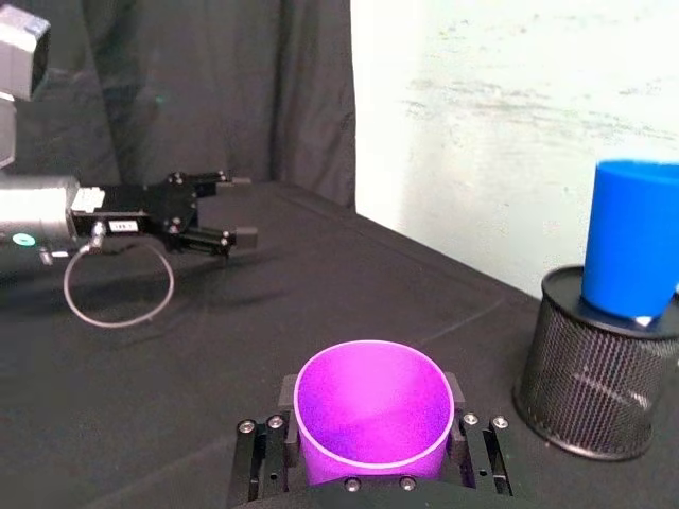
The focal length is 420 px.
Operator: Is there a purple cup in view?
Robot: Yep.
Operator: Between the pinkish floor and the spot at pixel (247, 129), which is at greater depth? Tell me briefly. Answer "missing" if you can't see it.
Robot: missing
